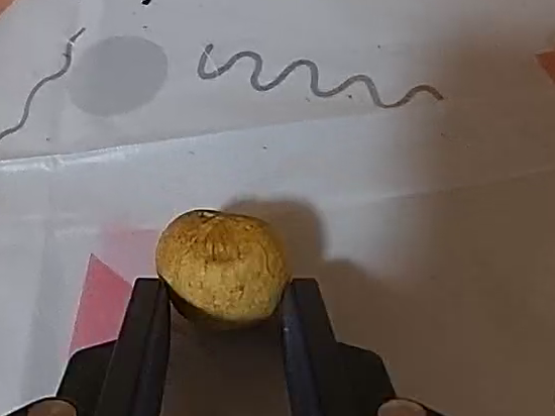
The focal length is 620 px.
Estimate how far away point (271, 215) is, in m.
0.145
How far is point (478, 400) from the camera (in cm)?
11.0
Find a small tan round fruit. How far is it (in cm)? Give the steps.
Location: (225, 267)
Edges: (155, 255), (290, 282)
Apparent span = sqrt((290 - 155)^2 + (282 - 255)^2) = 138 px
Physical span ≈ 2.7 cm
Depth = focal length * physical span / apparent span = 620 * 2.7 / 138 = 12.1 cm
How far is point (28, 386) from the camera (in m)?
0.125
